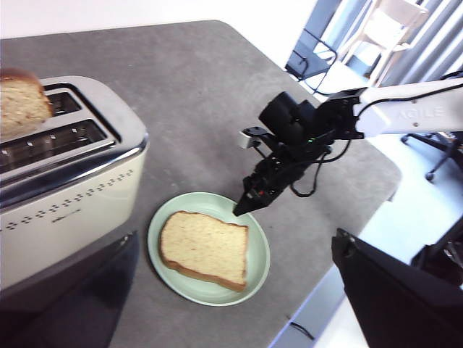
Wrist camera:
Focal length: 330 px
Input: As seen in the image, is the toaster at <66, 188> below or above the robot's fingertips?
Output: above
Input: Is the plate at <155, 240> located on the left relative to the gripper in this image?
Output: yes
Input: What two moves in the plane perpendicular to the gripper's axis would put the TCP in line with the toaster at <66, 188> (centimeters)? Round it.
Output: left 17, down 6
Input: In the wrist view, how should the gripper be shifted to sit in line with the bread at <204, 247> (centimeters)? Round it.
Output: left 5, down 22
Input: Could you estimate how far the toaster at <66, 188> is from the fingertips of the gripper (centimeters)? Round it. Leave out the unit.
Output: 27
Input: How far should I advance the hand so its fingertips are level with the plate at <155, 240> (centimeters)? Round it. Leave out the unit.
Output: 33
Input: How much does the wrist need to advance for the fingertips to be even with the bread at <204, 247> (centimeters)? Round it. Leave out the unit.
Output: 33
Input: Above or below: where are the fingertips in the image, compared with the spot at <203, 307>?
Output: above
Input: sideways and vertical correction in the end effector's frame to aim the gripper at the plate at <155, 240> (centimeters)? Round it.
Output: left 13, down 20
